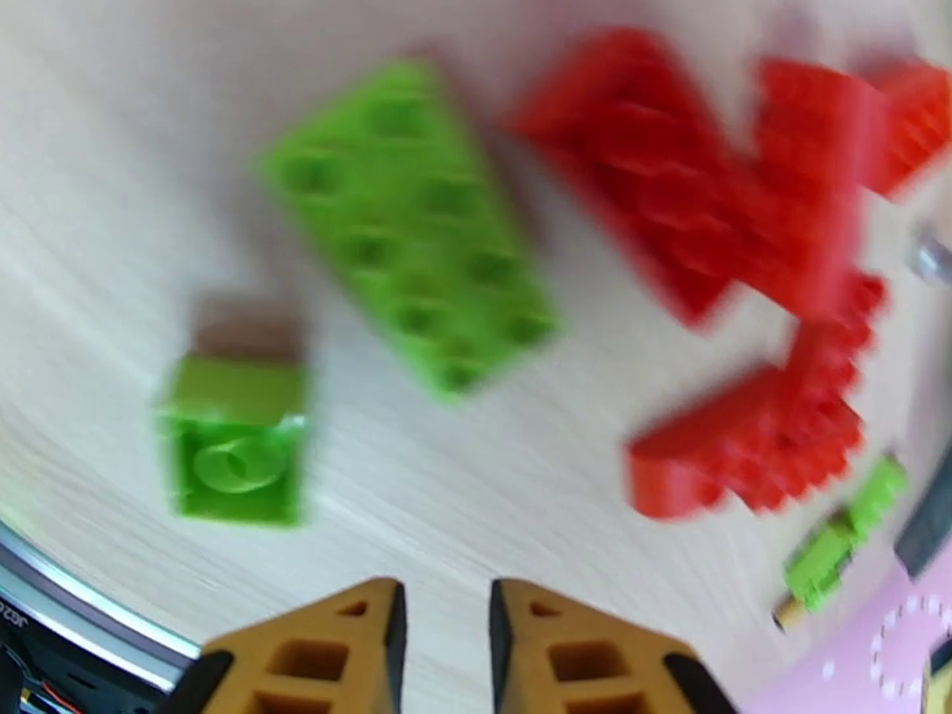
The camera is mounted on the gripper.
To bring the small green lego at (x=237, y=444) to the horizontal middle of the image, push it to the right.
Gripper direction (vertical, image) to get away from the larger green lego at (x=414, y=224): down.
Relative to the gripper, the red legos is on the right.
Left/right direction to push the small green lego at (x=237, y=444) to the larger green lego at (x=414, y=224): right.
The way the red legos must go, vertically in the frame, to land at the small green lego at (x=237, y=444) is down.
